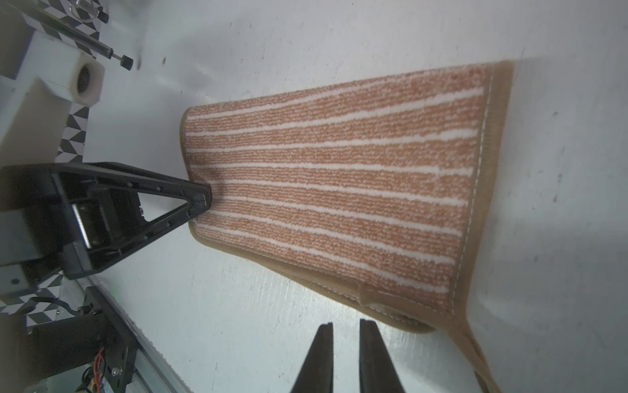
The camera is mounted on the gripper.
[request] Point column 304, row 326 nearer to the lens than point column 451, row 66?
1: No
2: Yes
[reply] 1: No
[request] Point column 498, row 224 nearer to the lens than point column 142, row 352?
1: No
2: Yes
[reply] 2: Yes
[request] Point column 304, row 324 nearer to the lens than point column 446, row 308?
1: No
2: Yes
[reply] 1: No
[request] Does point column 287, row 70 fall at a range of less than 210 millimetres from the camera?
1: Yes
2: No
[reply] 1: Yes
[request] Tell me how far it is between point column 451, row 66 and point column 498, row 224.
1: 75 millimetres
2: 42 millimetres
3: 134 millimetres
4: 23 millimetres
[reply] 1: 75 millimetres
